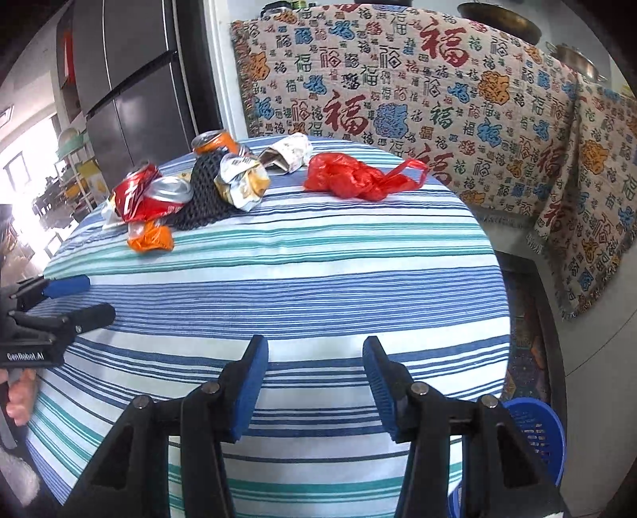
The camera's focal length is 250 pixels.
- How far does the spot at pixel x=444, y=195 lie from the point of view of this shot?
1) 15 centimeters
2) 47 centimeters
3) 27 centimeters
- 3
- What's the depth to the spot at pixel x=384, y=93?
1) 32 centimeters
2) 46 centimeters
- 2
- Which would the camera see as farther away: the spot at pixel x=468, y=135 or the spot at pixel x=243, y=342?
1) the spot at pixel x=243, y=342
2) the spot at pixel x=468, y=135
- 2
- What's the range from the camera to the spot at pixel x=288, y=265?
1) 4 centimeters
2) 20 centimeters
3) 9 centimeters
- 2
